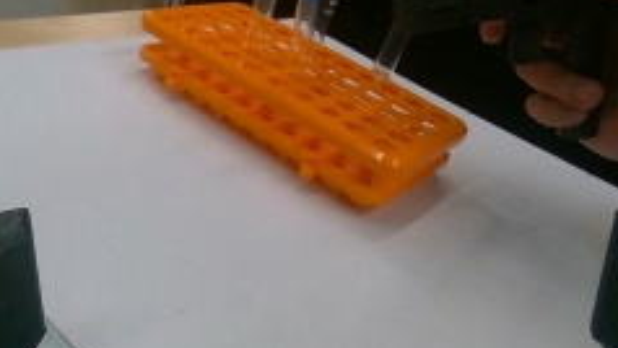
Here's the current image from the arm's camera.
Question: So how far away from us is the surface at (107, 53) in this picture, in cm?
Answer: 47.6 cm

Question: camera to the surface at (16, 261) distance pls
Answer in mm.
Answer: 78 mm

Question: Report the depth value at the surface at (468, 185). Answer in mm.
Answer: 467 mm

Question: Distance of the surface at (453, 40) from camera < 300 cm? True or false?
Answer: true

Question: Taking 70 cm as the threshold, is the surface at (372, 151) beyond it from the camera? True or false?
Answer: false

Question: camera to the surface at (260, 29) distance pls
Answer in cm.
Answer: 48.8 cm

